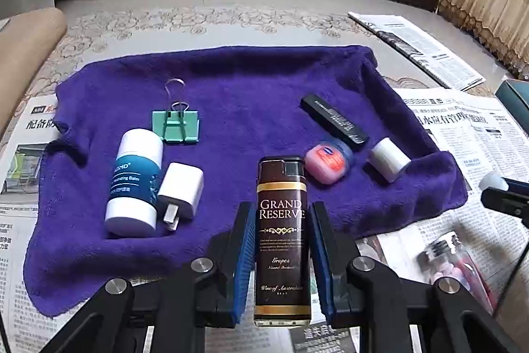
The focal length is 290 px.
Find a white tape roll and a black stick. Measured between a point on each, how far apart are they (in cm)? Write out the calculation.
White tape roll: pixel (388, 159), depth ≈ 23.5 cm
Black stick: pixel (333, 120), depth ≈ 27.6 cm
Offset across the image ≈ 5.5 cm
Depth offset = 27.6 − 23.5 = 4.1 cm
Total distance = √(offset across the image² + depth offset²) = √(5.5² + 4.1²) = 6.9 cm
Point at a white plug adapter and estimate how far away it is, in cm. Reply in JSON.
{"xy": [180, 194], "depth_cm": 17.7}
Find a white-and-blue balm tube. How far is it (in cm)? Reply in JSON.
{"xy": [133, 182], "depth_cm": 16.7}
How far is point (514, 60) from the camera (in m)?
1.68
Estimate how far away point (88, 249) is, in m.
0.13
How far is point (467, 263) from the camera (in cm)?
17.9
